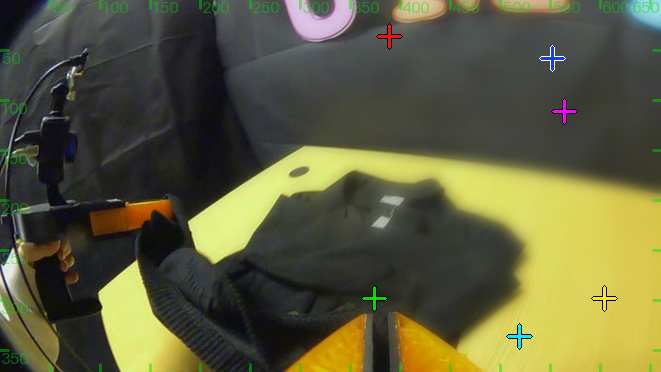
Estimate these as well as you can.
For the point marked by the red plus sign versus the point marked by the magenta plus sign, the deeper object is the point marked by the red plus sign.
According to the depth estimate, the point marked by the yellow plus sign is seventeen centimetres from the camera.
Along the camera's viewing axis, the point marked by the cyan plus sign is eighteen centimetres out.
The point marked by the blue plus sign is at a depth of thirty-four centimetres.
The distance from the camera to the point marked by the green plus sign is twenty-six centimetres.
